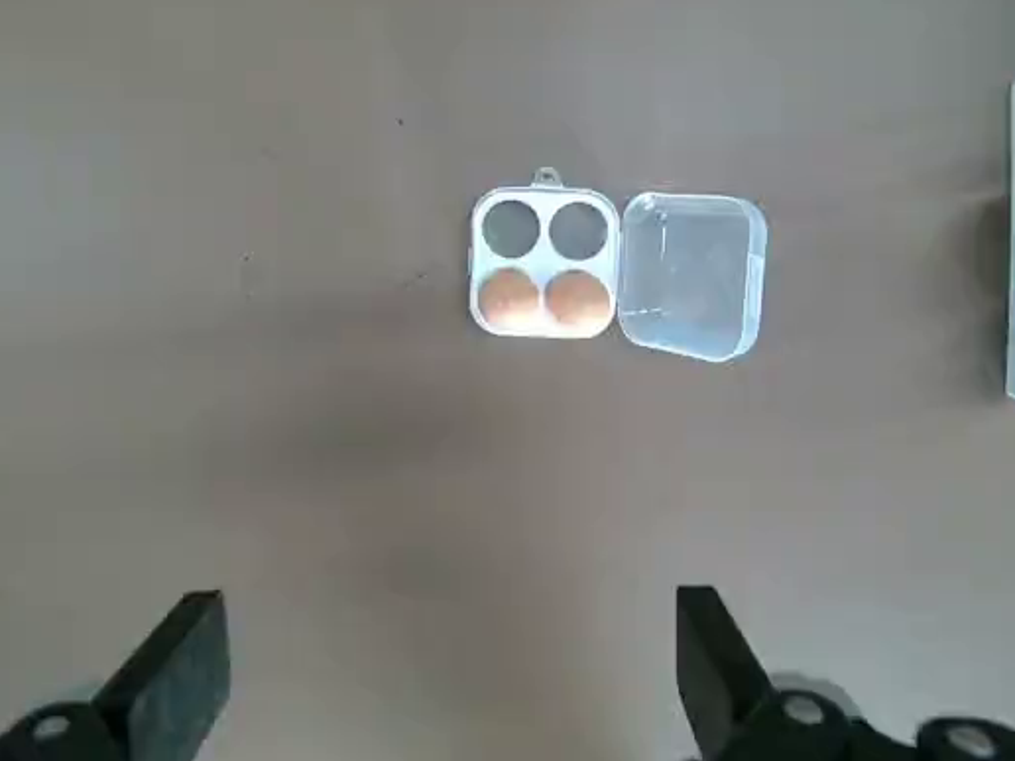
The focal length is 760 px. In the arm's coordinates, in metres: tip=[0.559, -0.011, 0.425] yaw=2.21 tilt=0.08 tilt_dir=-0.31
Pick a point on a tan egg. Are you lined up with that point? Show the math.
Tan egg: pixel (579, 301)
Where the gripper would land: (524, 317)
Offset right in the image ≈ 0.038 m
Offset up in the image ≈ 0.012 m
Image right, in the arm's axes = (cos(yaw), sin(yaw)) = (cos(2.21), sin(2.21)) = (-0.597, 0.803)
Image up, in the arm's axes = (-sin(yaw), cos(yaw)) = (-0.803, -0.597)
Move = offset right · image right + offset up · image up = 0.038 · (-0.597, 0.803) + 0.012 · (-0.803, -0.597) = (-0.032, 0.023) m
New position = tip + move = (0.559, -0.011) + (-0.032, 0.023) = (0.527, 0.012) m
Length of the move = √((-0.032)² + 0.023²) = 0.039 m
Lined up (within 0.02 m)? 0.039 ≥ 0.02, so no
